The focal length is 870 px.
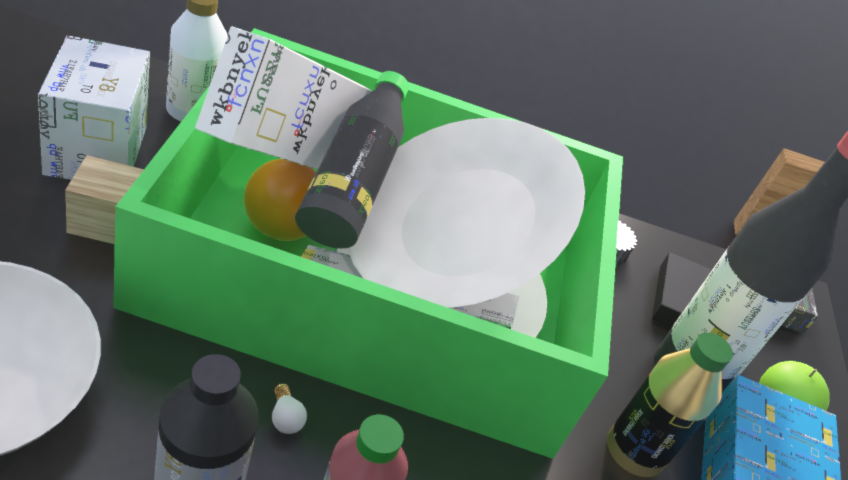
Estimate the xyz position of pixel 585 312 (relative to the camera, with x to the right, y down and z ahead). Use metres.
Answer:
(0.141, 0.063, 0.757)

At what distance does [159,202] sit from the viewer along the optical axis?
2.376 ft

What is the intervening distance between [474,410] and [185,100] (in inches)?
17.99

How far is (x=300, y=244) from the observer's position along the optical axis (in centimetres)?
85.1

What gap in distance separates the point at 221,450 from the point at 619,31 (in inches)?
122.54

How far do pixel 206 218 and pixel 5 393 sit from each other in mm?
254

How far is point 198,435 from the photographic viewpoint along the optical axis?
550mm

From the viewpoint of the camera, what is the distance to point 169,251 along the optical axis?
2.245 feet

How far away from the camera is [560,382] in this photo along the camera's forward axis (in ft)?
2.251

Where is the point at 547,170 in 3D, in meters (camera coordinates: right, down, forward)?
(0.109, -0.062, 0.769)

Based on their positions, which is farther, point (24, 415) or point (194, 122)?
point (194, 122)

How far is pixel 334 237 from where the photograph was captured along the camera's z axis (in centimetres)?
73.6

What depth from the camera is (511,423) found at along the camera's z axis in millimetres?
732

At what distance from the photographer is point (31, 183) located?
822mm

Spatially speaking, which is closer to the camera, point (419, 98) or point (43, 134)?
point (43, 134)

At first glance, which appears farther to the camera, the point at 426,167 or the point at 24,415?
the point at 426,167

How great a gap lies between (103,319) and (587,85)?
8.247 feet

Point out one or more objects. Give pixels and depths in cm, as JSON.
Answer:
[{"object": "box", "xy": [92, 105], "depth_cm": 77.9}, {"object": "bottle", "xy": [193, 55], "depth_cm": 88.3}]
